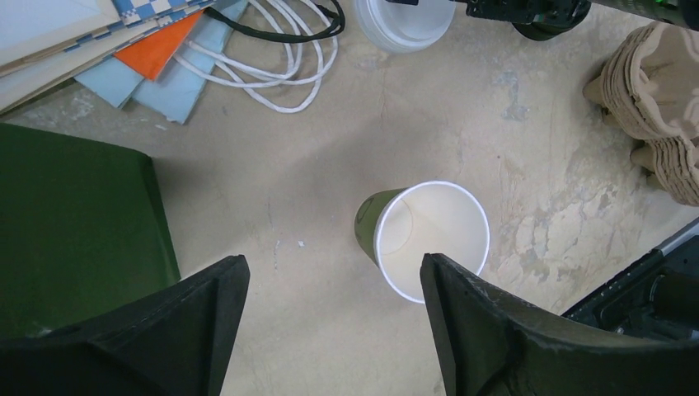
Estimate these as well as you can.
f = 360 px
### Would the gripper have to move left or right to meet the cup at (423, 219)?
Right

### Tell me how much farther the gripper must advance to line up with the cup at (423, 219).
5.4 in

